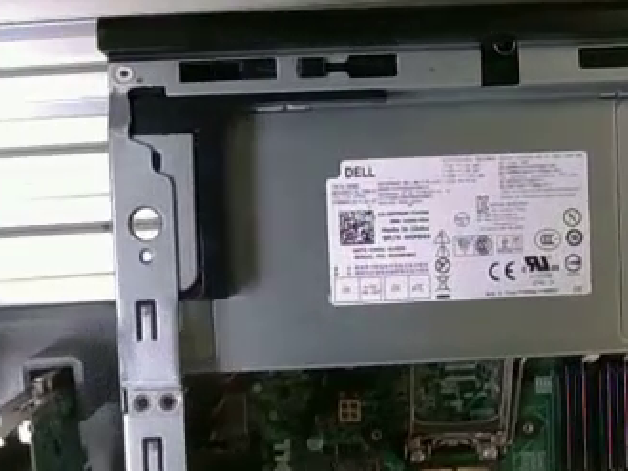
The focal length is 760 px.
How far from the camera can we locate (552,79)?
0.219 m

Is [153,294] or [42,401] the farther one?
[42,401]

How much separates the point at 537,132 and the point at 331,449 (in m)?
0.198

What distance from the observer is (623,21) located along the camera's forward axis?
220 millimetres

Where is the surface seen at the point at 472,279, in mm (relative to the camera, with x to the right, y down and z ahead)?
(47, 13, 226)

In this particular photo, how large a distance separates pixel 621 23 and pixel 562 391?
0.204 metres

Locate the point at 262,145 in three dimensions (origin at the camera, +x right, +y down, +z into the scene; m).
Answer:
(-0.015, -0.026, 0.223)

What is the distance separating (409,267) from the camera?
225 millimetres

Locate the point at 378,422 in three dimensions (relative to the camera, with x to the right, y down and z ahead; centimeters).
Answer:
(3.2, 9.1, 36.6)

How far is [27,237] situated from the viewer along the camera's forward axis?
14.58 inches

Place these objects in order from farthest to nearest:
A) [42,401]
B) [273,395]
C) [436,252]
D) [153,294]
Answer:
1. [273,395]
2. [42,401]
3. [436,252]
4. [153,294]

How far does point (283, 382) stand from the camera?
1.194ft

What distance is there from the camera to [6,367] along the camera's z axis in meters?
0.366

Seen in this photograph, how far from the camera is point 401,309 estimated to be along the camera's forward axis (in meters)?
0.225

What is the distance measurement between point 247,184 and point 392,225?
0.146ft

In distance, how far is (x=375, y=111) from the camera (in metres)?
0.225

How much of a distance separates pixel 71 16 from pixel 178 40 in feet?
0.621

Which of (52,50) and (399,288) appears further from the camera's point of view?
(52,50)

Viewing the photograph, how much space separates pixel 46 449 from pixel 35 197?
0.132m

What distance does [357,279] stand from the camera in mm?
224

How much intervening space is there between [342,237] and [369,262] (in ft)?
0.035

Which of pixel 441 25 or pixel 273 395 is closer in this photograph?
pixel 441 25

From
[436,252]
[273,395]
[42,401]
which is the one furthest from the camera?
[273,395]
